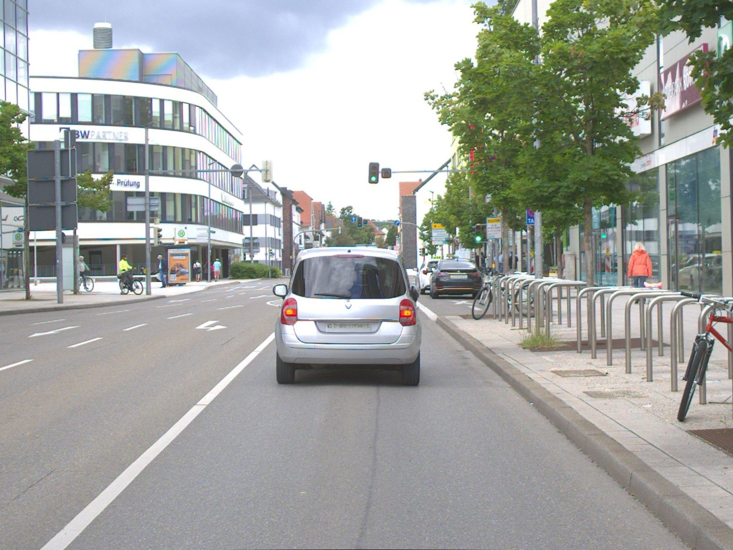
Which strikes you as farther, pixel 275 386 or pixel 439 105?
pixel 439 105

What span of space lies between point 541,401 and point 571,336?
10660 mm

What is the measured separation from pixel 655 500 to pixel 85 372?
12.2m

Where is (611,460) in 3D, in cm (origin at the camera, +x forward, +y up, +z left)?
(1132, -132, -176)

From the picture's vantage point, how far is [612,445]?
11.8m

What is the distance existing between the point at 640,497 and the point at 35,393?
31.0ft

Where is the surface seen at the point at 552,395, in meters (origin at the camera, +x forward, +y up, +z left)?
(15.76, -1.20, -1.86)

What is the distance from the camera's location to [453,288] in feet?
182

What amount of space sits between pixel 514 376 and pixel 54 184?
3791 centimetres

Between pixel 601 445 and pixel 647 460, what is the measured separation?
3.53 feet

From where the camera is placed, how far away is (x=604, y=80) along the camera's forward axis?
21.3m

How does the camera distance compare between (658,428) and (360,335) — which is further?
(360,335)

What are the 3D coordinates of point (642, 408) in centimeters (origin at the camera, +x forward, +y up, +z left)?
(1437, -121, -252)

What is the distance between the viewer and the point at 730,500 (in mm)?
9177

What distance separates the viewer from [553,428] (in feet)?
46.0

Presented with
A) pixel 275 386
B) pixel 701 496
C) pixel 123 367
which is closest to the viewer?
pixel 701 496

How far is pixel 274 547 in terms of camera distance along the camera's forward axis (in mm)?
8272

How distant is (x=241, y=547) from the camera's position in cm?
835

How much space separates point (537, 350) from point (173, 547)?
14673 mm

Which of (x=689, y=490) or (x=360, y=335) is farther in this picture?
(x=360, y=335)

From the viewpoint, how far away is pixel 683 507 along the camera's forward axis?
29.4 ft

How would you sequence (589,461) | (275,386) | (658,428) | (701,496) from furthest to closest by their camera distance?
(275,386) → (658,428) → (589,461) → (701,496)

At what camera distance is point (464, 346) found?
2646cm
